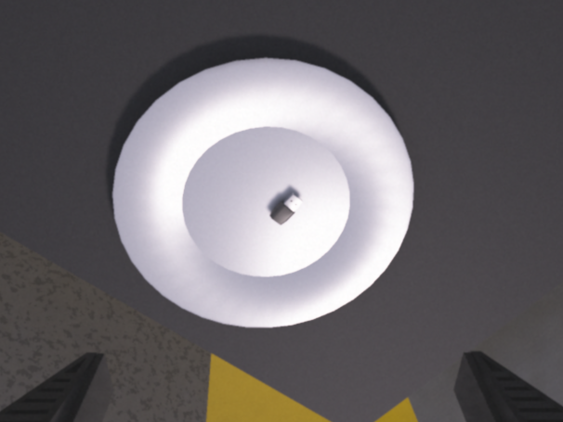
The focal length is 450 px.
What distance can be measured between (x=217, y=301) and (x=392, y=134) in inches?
8.87

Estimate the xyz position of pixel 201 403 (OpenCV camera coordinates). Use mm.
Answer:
(-161, 387, 904)

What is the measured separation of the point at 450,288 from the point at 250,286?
0.209 meters

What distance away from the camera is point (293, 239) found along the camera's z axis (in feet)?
1.379

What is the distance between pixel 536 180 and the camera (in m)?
0.417

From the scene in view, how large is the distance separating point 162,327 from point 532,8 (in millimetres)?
883

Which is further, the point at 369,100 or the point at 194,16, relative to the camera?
the point at 369,100

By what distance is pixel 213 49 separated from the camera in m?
0.341

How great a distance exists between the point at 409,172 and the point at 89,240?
0.952ft

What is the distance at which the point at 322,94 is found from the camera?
0.351m

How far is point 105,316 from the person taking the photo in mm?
890

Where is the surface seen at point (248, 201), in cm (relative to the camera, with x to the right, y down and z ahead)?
(-2.9, -0.8, 39.8)

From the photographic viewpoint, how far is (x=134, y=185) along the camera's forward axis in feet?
1.225

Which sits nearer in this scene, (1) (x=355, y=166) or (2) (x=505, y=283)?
(1) (x=355, y=166)

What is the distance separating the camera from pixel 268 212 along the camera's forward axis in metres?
0.405

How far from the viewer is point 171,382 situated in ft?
2.915

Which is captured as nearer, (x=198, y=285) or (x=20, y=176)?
(x=20, y=176)
